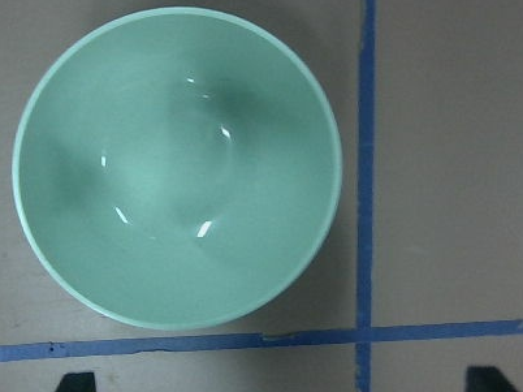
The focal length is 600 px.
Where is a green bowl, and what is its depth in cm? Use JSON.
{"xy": [178, 154], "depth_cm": 34.7}
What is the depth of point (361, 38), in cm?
35.5
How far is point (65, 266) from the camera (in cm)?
29.1
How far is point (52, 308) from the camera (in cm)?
37.1
